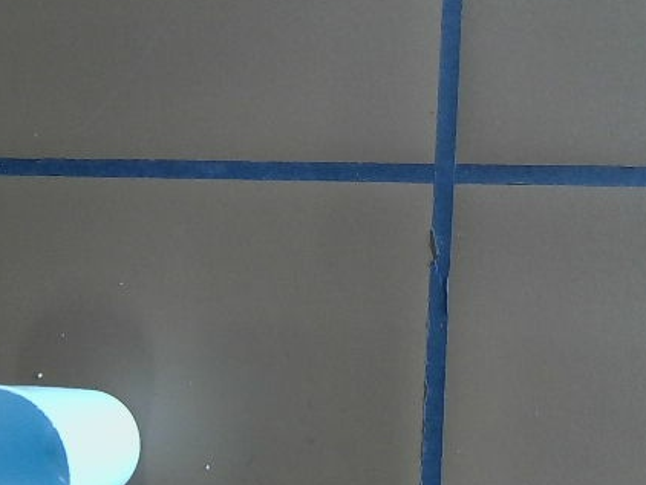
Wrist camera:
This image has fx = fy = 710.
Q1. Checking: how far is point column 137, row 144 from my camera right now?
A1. 39.2 centimeters.

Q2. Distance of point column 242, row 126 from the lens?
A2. 38.1 centimeters.

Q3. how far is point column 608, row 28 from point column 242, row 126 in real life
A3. 19.2 centimeters.

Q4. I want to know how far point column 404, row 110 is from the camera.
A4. 36.5 centimeters.

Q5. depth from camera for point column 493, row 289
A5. 34.7 centimeters.

